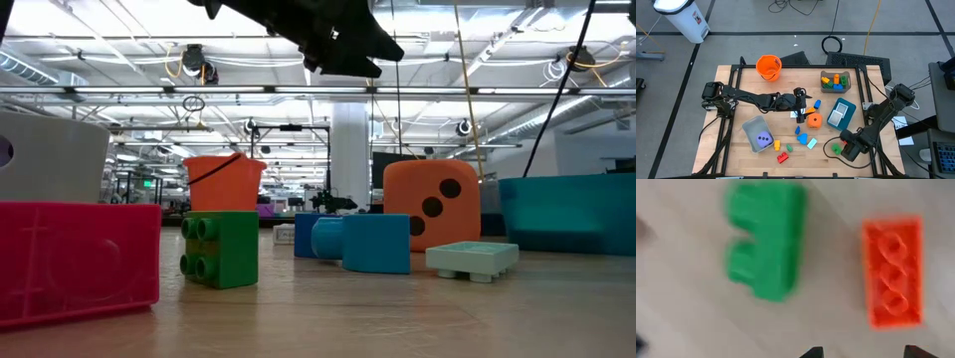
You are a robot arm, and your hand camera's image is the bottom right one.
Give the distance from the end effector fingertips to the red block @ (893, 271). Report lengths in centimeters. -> 6.6
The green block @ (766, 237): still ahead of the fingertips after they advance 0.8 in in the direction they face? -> Yes
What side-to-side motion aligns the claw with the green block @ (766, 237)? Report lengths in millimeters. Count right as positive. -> -47
